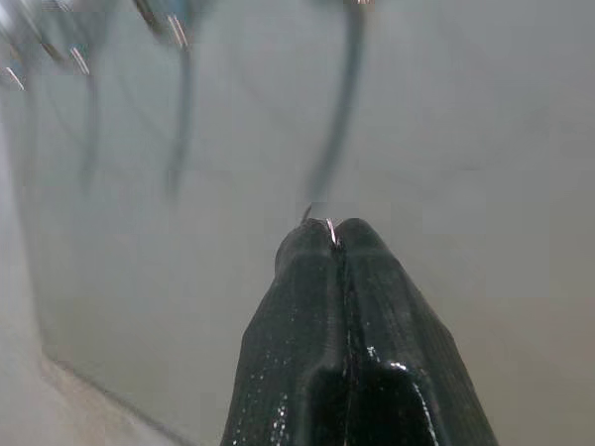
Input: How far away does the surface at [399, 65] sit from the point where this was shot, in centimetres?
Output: 8.7 centimetres.
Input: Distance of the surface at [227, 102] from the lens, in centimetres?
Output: 11.3 centimetres.
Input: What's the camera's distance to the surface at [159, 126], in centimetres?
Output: 13.1 centimetres.
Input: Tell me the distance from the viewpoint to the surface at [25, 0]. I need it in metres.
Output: 0.155 metres.
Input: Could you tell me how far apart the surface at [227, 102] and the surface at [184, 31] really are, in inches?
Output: 1.0 inches.
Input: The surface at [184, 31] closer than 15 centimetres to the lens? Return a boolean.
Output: True
